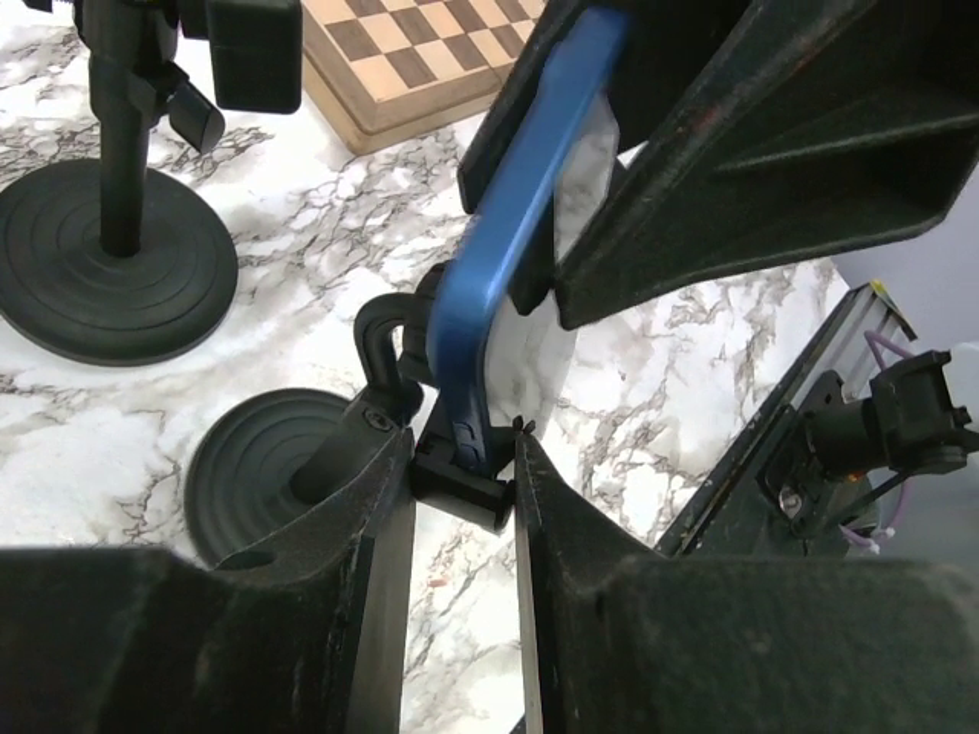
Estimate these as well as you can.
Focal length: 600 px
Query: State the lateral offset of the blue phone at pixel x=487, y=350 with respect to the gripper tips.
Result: right 0.5 centimetres
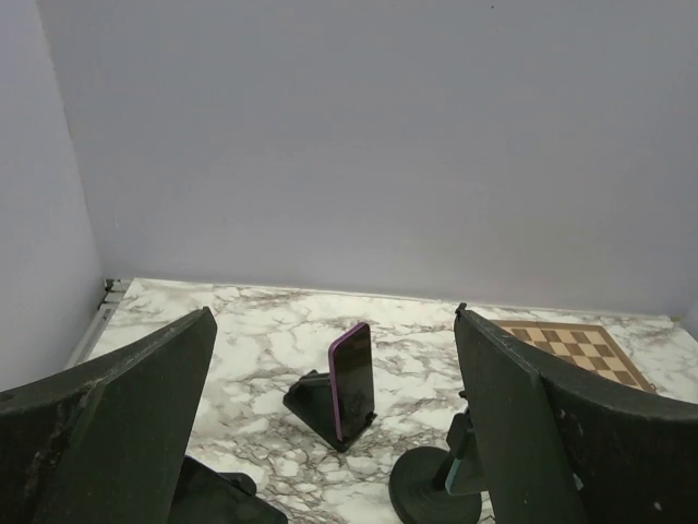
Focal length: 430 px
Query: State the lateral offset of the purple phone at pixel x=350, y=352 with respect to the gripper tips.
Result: right 0.5 centimetres
